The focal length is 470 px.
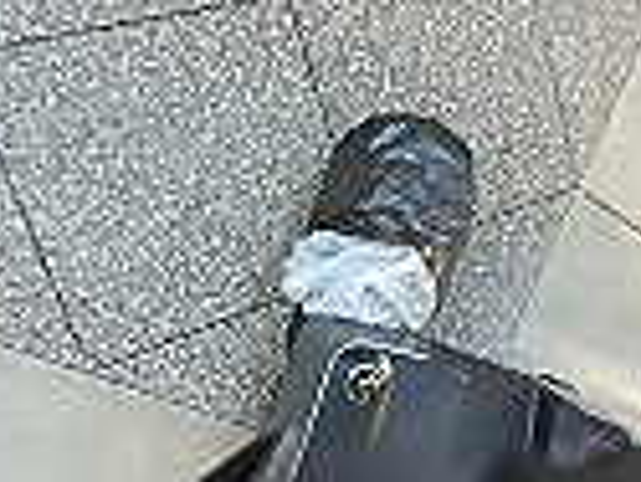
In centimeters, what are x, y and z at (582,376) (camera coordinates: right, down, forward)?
(67.3, 35.1, 114.6)

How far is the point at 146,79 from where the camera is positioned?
0.867m

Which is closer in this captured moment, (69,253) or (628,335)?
(69,253)

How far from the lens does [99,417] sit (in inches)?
34.08

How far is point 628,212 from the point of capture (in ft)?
3.813

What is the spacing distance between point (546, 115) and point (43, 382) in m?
1.180

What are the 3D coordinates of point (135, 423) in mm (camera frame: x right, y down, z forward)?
(-336, 334, 883)

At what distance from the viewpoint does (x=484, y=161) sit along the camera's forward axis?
104.9 cm

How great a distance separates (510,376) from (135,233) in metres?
0.725

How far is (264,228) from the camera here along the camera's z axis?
929mm

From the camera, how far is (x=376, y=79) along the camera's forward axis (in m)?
0.975

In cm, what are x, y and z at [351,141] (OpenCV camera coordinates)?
(6.2, -19.7, 91.5)

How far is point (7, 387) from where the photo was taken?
0.824 meters

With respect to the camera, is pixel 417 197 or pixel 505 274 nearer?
pixel 417 197

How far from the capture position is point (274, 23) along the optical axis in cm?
91.7

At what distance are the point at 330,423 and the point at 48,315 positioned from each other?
541 millimetres

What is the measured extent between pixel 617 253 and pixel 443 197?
2.193 feet

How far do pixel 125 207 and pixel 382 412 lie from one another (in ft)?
1.880

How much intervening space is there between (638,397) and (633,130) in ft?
2.357

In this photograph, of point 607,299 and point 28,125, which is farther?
point 607,299

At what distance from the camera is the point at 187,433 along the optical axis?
2.965 feet
